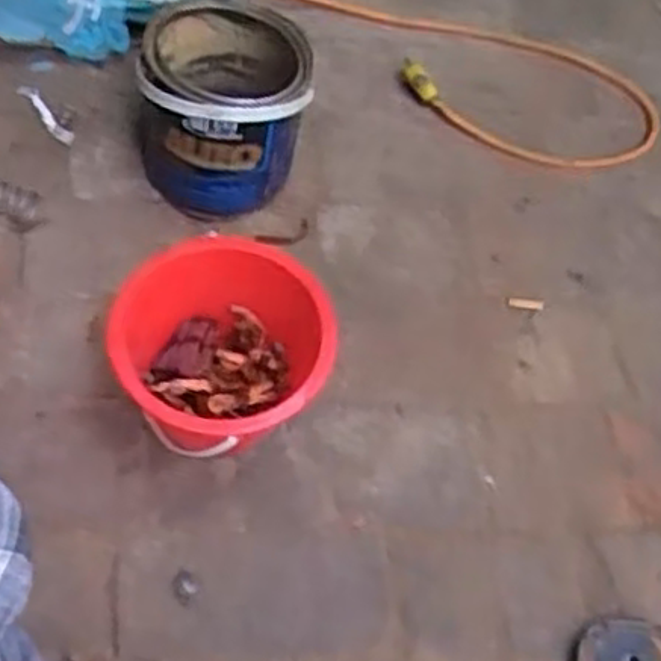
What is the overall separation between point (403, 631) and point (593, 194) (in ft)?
1.687

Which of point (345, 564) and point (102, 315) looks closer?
point (345, 564)

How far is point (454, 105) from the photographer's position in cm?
115.7

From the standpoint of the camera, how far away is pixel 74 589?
0.819 meters

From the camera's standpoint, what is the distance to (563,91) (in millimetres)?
1132

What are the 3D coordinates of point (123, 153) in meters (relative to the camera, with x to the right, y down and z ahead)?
(-0.226, -0.193, 1.063)

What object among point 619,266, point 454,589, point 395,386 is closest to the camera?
point 454,589

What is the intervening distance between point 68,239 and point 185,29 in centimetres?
24.9

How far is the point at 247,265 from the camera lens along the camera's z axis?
0.853 m

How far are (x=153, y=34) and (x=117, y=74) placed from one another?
0.167m

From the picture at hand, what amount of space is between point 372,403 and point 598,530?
217mm

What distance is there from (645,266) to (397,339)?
0.277 metres

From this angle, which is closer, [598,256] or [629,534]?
[629,534]

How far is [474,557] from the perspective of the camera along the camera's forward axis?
859mm

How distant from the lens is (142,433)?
2.907 ft

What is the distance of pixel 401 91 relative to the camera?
112.1 centimetres

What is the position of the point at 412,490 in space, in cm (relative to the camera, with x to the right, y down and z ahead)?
(6.9, 14.1, 88.4)

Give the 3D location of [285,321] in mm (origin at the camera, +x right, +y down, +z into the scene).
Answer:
(-42, -8, 883)

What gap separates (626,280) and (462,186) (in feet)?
0.612

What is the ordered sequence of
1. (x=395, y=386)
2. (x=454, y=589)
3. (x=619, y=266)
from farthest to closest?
(x=619, y=266) > (x=395, y=386) > (x=454, y=589)

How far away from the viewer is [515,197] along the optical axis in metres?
1.065

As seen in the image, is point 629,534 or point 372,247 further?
point 372,247

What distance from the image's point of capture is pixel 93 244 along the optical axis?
99.4 centimetres
